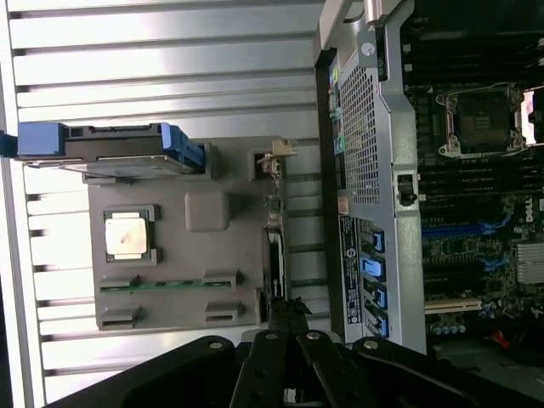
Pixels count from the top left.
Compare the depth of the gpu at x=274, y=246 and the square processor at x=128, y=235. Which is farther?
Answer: the square processor
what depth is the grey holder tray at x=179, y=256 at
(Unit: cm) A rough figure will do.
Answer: 37 centimeters
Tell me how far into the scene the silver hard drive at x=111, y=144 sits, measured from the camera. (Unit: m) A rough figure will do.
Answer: 0.22 meters
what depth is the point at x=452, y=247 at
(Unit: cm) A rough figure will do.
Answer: 37 centimeters
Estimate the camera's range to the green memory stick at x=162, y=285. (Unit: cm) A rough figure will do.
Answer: 36 centimeters
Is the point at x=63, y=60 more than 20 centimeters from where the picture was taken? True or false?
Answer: true
